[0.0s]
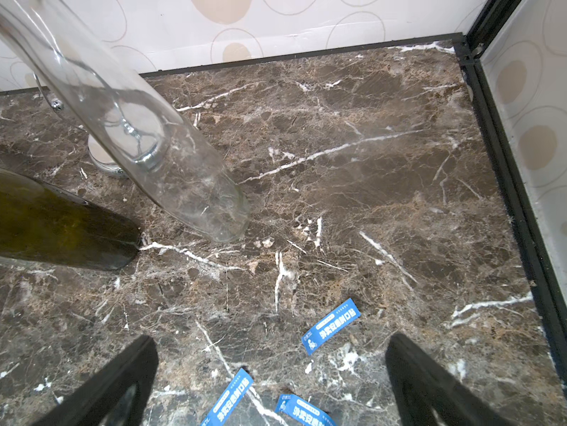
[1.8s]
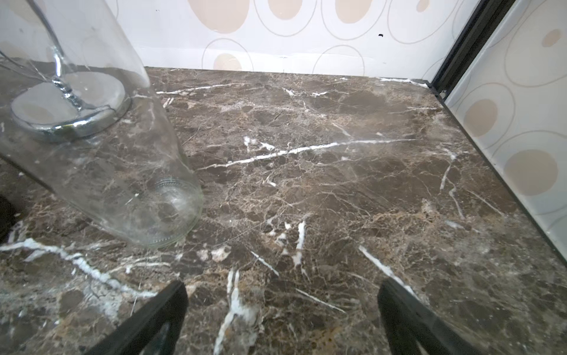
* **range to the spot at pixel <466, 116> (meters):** 0.36
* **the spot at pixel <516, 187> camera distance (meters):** 0.27
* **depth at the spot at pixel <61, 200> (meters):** 0.20
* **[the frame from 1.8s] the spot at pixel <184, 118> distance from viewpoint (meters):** 0.28
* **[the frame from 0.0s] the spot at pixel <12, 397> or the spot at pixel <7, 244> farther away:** spot at pixel <12, 397>
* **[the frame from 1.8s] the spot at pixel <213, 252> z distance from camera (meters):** 0.17
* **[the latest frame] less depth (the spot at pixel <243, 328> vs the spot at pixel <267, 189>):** spot at pixel <243, 328>
